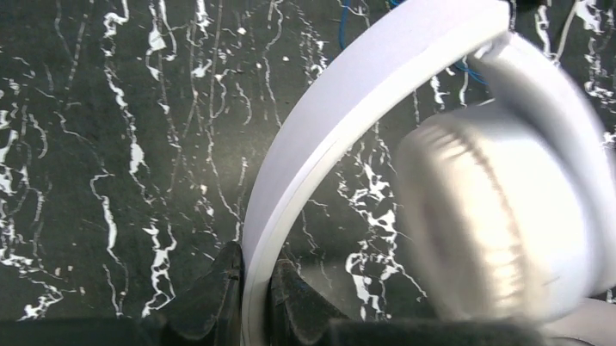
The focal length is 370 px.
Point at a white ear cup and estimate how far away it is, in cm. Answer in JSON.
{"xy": [495, 213], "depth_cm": 9.7}
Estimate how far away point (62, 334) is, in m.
0.033
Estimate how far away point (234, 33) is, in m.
0.350
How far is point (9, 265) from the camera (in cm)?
33.8
